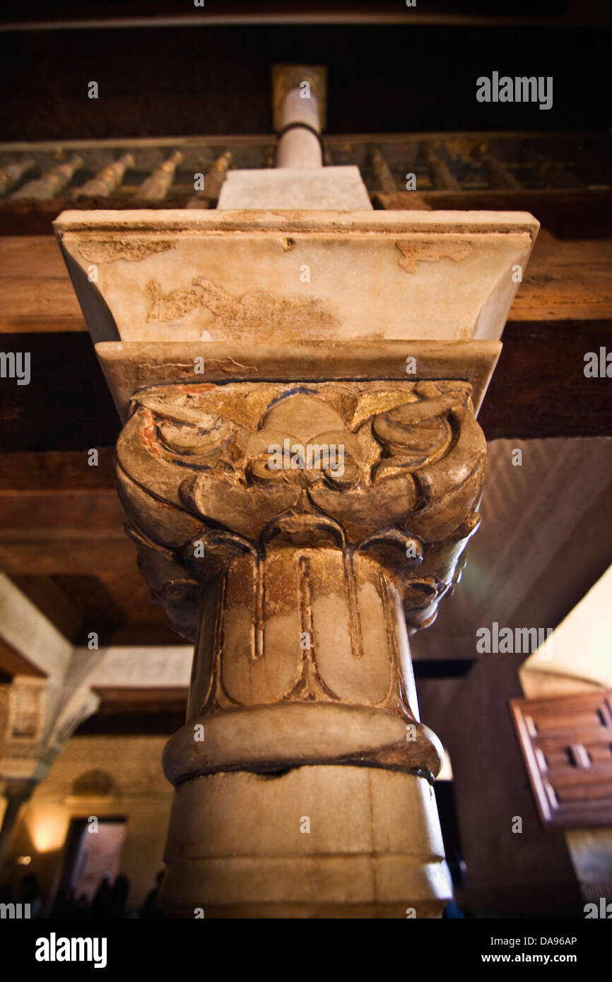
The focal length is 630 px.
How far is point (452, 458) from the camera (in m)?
0.644
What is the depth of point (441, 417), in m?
0.681
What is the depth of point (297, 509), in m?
0.631
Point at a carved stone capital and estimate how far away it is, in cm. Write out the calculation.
Position in the image: (302, 558)
Endpoints: (299, 761), (302, 384)
Size in the image = sqrt((302 - 299)**2 + (761 - 384)**2) = 377 px
True size ~ 38.0 cm
Distance = focal length * true size / size in the image = 630 * 38.0 / 377 = 63.5 cm
